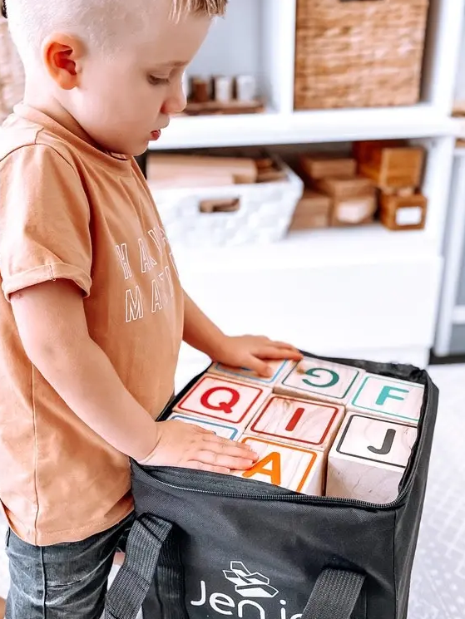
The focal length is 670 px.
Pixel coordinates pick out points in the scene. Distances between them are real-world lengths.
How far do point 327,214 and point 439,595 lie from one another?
32.2 inches

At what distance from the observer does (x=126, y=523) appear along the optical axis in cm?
74

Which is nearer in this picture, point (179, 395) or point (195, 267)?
point (179, 395)

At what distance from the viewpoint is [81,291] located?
0.57 meters

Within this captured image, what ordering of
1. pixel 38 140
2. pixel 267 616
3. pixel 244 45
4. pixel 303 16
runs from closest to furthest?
pixel 38 140 → pixel 267 616 → pixel 303 16 → pixel 244 45

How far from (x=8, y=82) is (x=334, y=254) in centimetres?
70

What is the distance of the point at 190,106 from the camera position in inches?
52.9

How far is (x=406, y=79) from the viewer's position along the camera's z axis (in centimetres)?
134

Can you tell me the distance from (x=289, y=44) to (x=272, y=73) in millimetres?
149

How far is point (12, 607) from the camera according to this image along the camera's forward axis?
2.39 ft

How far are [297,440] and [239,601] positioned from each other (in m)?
0.18

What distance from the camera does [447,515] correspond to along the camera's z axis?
3.48ft

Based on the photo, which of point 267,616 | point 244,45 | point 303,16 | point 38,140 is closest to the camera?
point 38,140

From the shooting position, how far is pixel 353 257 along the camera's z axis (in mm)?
1355

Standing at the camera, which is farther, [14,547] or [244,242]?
[244,242]

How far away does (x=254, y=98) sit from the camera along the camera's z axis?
1.46m

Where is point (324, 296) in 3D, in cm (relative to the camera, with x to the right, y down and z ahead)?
(19, -3, 137)

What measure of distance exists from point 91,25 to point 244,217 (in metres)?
0.84

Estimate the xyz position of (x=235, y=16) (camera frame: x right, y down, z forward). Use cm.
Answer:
(1, -65, 151)

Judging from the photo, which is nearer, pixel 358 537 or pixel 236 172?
pixel 358 537

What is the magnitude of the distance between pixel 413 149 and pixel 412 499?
923mm

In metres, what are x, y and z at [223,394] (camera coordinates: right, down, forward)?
(-0.01, 0.10, 0.76)

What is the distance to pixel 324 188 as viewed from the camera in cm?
150
